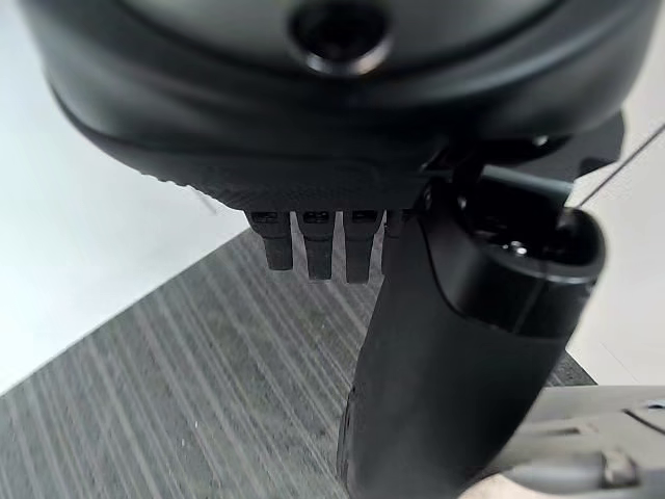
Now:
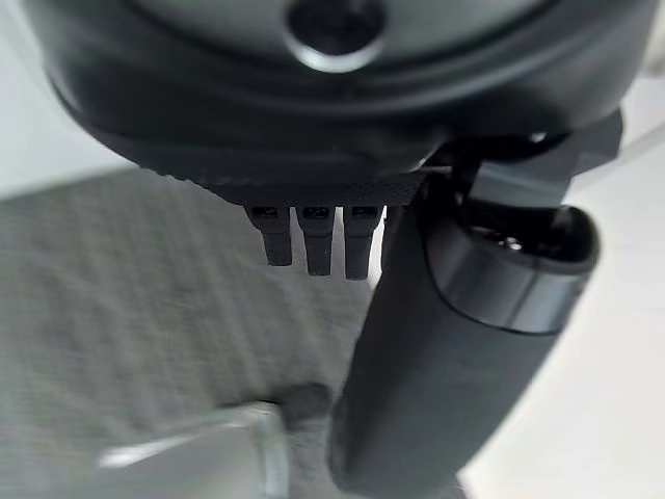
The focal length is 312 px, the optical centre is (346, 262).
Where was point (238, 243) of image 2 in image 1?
[375, 259]
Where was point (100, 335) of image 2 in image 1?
[294, 355]
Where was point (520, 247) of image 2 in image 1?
on the gripper
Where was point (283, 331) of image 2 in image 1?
hidden
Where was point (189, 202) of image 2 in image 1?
hidden
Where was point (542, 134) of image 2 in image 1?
on the gripper
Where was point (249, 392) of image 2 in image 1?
hidden
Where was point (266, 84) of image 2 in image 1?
on the gripper
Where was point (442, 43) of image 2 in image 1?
on the gripper
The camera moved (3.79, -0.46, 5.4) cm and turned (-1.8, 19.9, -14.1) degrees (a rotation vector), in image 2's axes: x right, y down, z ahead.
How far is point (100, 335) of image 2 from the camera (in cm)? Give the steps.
Same point in image 1: (294, 355)
Lens distortion: small
With the camera's turn undone = (294, 355) rotated by (1.8, -19.9, 14.1) degrees = (148, 325)
Disparity in x = 148 - 100 = 48 px
Pixels from centre = 148 - 346 = -198 px
Depth = (focal length * move right - pixels from centre * move ahead) / disparity = (312 * 3.79 - (-198) * 5.4) / 48 = (1182.48 - (-1069.2)) / 48 = 2251.68 / 48 = 46.9 cm
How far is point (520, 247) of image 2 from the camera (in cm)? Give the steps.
Same point in image 1: it moves with the camera, so can't triangulate
Depth by eye ~ 5.8 cm
